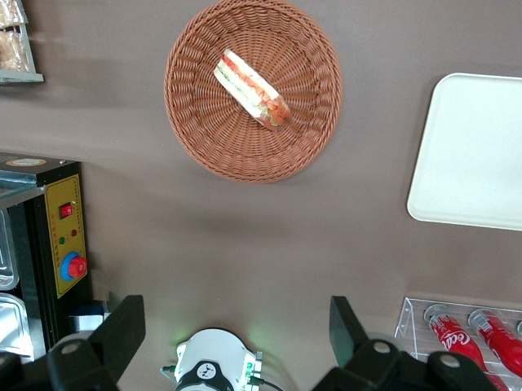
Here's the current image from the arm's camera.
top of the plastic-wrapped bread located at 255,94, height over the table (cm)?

around 12.8 cm

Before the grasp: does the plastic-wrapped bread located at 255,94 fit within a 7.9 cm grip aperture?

yes

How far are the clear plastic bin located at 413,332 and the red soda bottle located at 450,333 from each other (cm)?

around 10.8 cm

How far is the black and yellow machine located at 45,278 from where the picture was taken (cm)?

around 58.4 cm

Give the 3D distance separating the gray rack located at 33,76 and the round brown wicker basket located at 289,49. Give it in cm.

around 46.2 cm

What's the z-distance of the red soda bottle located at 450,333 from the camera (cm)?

around 59.4 cm

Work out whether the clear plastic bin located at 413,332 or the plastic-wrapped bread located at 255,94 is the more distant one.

the clear plastic bin

